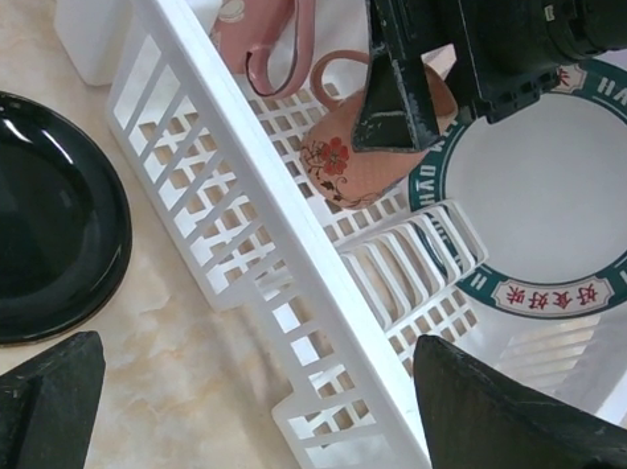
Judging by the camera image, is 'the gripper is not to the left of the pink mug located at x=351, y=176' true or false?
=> false
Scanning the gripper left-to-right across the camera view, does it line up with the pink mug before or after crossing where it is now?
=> after
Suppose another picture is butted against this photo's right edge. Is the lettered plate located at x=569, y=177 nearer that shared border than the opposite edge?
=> yes
